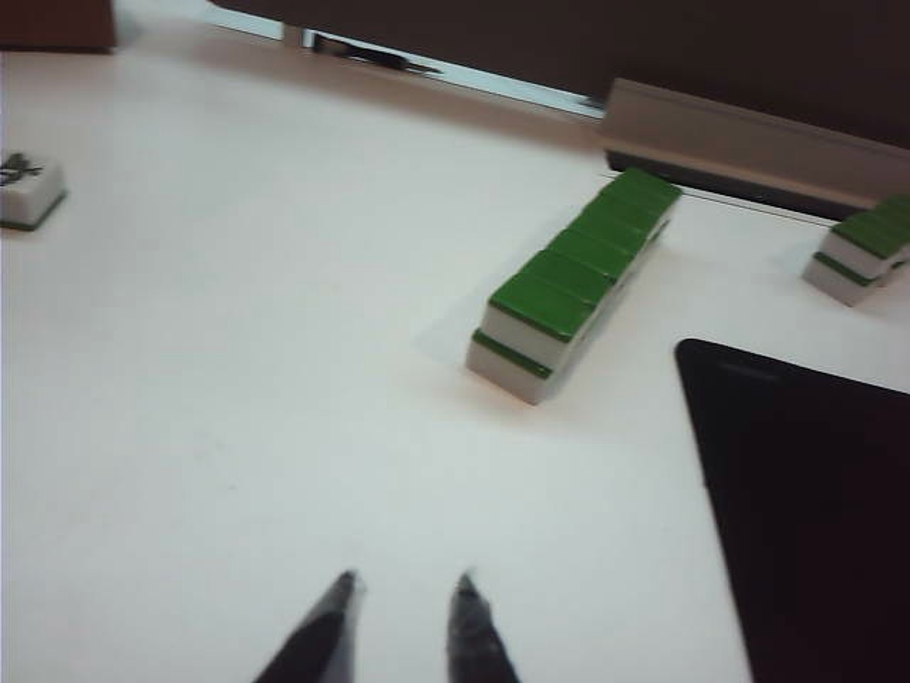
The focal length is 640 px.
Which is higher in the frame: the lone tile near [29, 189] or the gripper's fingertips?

The lone tile near [29, 189]

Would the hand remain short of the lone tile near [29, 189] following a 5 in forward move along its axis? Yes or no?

Yes

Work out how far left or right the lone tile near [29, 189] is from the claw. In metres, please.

Left: 0.211 m

